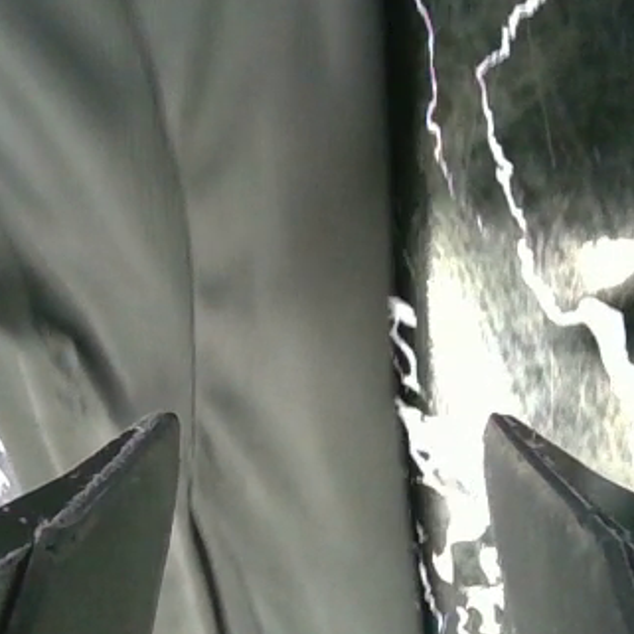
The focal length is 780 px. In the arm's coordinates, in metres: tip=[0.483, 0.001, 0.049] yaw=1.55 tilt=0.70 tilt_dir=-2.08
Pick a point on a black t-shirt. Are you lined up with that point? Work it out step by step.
Black t-shirt: at (190, 239)
Spot straight below the gripper: (431, 339)
Gap right in the picture ≈ -0.070 m
Gap up in the picture ≈ 0.008 m
Picture right, in the arm's axes = (cos(yaw), sin(yaw)) = (cos(1.55), sin(1.55)) = (0.021, 1.000)
Picture up, in the arm's axes = (-sin(yaw), cos(yaw)) = (-1.000, 0.021)
Move = gap right * picture right + gap up * picture up = -0.070 * (0.021, 1.000) + 0.008 * (-1.000, 0.021) = (-0.009, -0.070) m
Target = tip + move = (0.483, 0.001) + (-0.009, -0.070) = (0.474, -0.069) m
Length of the move = sqrt((-0.009)^2 + (-0.070)^2) = 0.071 m
Lined up (within 0.02 m)? 0.071 >= 0.02, so no
